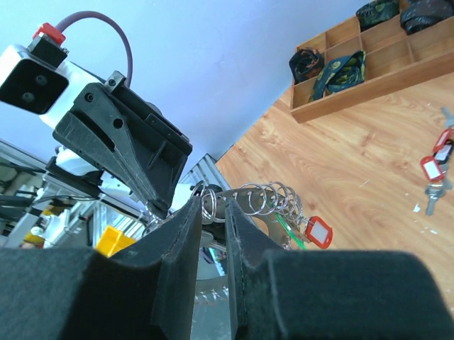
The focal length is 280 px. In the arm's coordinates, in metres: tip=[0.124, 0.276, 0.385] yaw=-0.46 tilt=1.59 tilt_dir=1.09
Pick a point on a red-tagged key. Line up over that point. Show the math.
Red-tagged key: at (434, 173)
Spot straight below the gripper: (393, 329)
Offset right in the picture: about 0.139 m
Offset up in the picture: about 0.195 m
Picture right, in the arm's axes = (cos(yaw), sin(yaw)) = (cos(-0.46), sin(-0.46)) = (0.896, -0.444)
Picture up, in the arm's axes = (-sin(yaw), cos(yaw)) = (0.444, 0.896)
Move = offset right * picture right + offset up * picture up = 0.139 * (0.896, -0.444) + 0.195 * (0.444, 0.896) = (0.211, 0.113) m
Goal = tip + move = (0.124, 0.276) + (0.211, 0.113) = (0.335, 0.389) m
Distance to move = sqrt(0.211^2 + 0.113^2) = 0.239 m
Lined up before moving (within 0.02 m)? 0.239 >= 0.02, so no
